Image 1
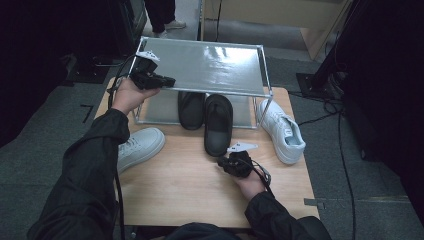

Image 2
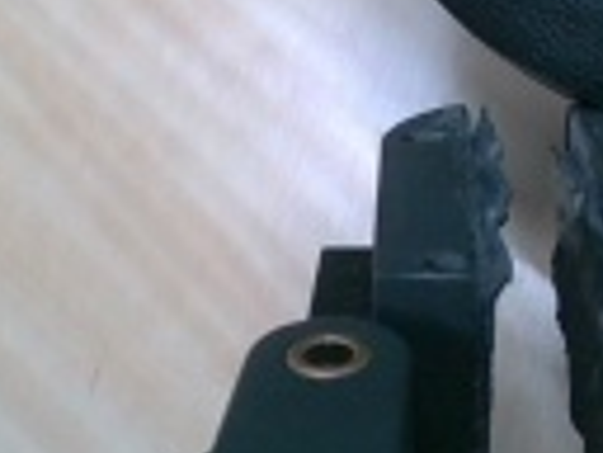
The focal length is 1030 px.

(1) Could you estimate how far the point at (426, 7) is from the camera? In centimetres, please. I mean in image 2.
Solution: roughly 14.3 centimetres
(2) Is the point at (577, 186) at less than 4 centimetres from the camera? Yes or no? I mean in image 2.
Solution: no
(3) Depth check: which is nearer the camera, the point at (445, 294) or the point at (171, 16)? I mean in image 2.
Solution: the point at (445, 294)
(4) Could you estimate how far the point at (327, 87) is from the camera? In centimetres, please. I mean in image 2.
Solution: roughly 14.2 centimetres
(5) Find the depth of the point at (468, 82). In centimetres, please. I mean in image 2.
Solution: roughly 13.7 centimetres
